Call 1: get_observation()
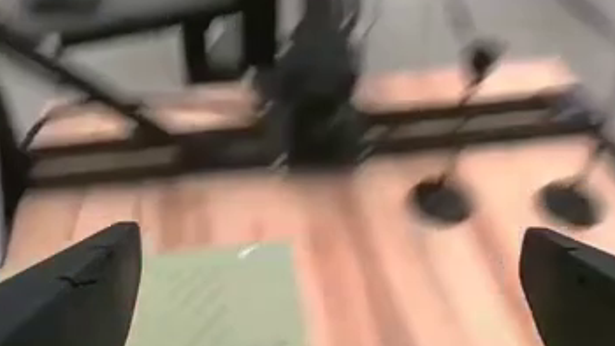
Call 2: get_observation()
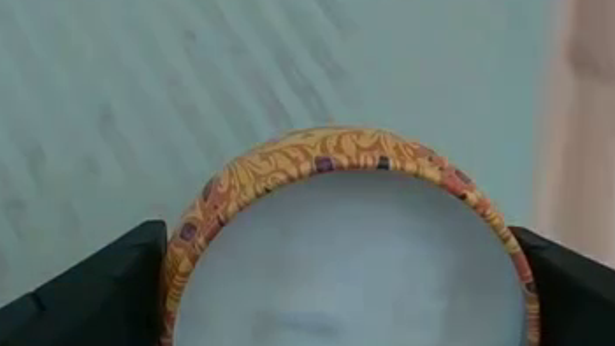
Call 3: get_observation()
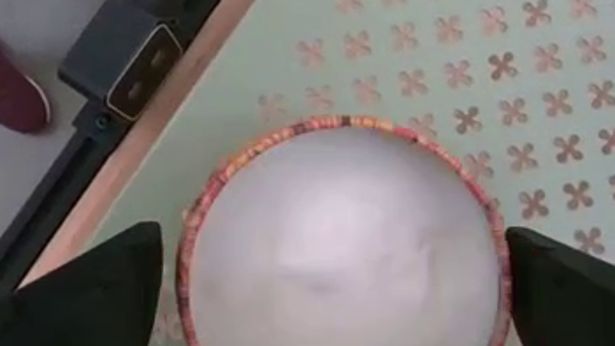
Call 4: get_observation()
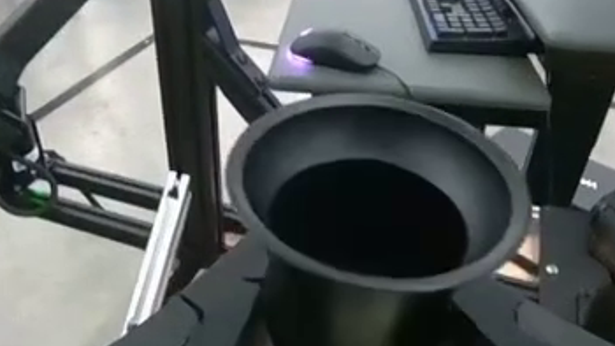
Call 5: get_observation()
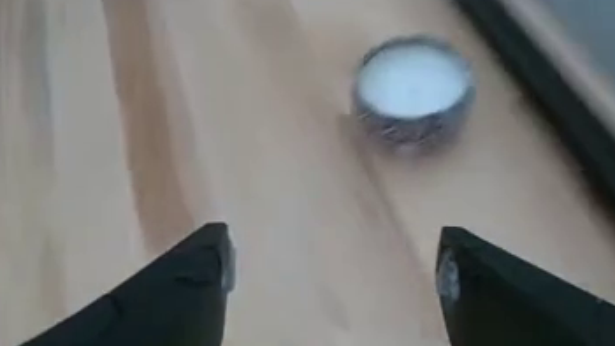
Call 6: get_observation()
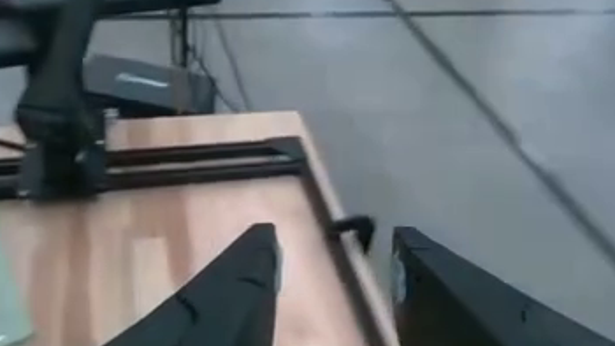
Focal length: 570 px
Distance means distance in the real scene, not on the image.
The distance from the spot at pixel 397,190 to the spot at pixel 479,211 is 32.2 centimeters.
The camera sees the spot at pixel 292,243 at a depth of 82.8 centimeters.
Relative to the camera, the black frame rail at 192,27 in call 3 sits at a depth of 28.4 centimeters.
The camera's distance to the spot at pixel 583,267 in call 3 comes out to 8.8 centimeters.
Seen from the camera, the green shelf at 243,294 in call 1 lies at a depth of 39.1 centimeters.
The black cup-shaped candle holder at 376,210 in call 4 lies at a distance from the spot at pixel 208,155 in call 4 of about 39.2 centimeters.
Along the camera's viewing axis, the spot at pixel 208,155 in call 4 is 47.3 centimeters out.
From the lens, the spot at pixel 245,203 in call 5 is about 31.2 centimeters away.
